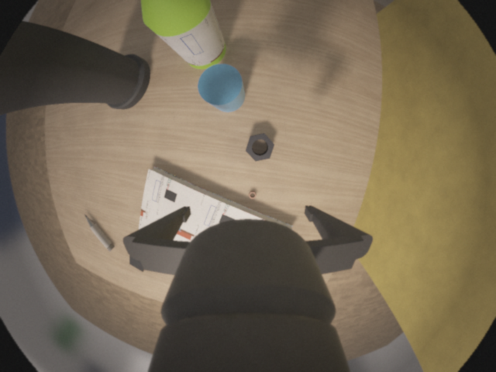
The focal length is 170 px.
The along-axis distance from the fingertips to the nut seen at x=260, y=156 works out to 9.2 cm.
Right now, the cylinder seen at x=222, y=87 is 11.5 cm from the gripper tips.
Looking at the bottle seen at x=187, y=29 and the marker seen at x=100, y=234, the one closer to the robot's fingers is the bottle.
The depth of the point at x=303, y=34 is 17.2 cm.
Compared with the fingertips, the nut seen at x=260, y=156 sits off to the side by 1.6 cm right.
